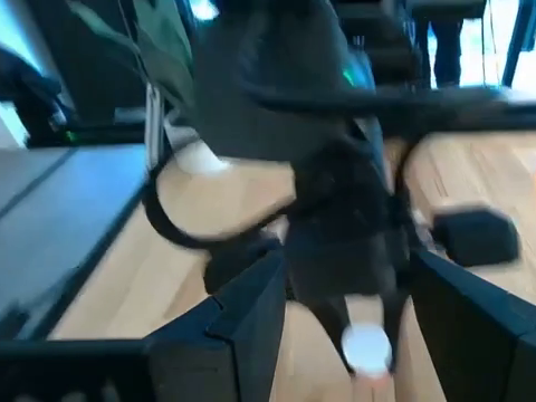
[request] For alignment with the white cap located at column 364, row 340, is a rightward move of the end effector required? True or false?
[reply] True.
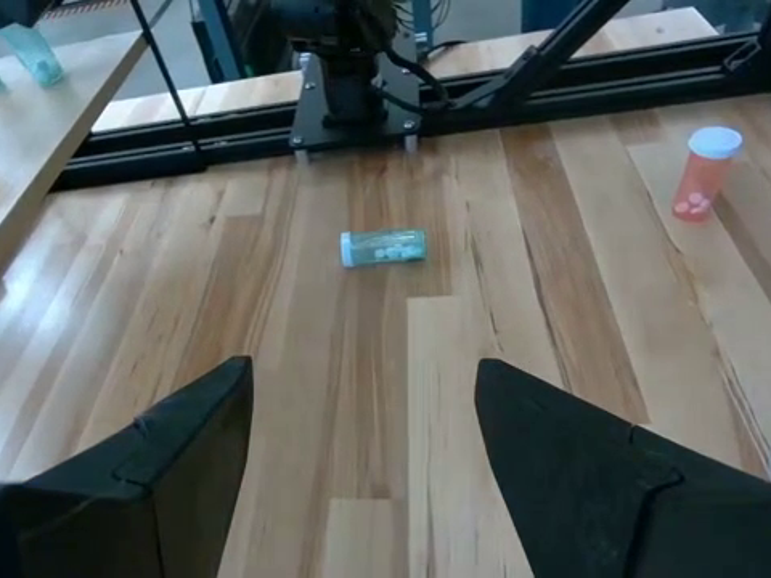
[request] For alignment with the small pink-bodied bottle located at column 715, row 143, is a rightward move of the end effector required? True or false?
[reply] True.
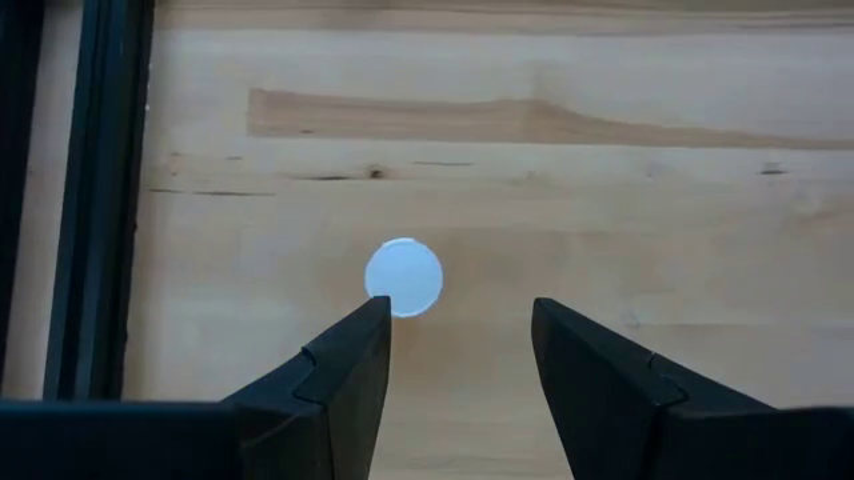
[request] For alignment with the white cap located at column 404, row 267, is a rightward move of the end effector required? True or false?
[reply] False.
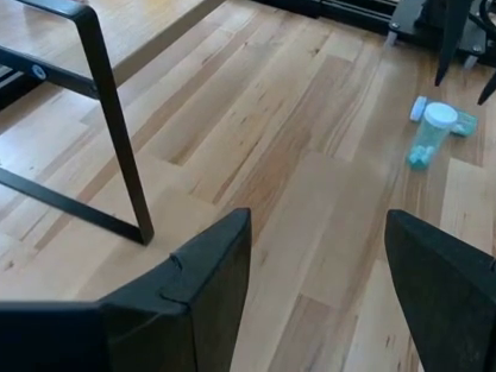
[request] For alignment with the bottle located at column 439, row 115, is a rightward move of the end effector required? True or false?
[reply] True.
